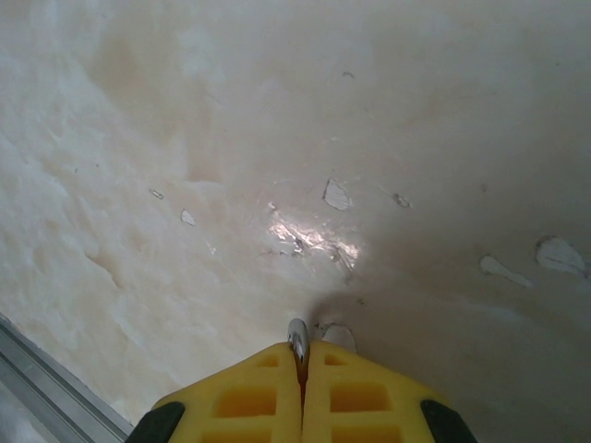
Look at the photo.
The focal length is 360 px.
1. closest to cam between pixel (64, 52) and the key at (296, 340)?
The key at (296, 340)
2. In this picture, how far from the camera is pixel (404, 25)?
7.3 cm
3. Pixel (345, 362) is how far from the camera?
7.9 cm
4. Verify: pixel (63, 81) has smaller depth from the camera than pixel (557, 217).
No
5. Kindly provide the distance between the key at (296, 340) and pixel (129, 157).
8.8 cm
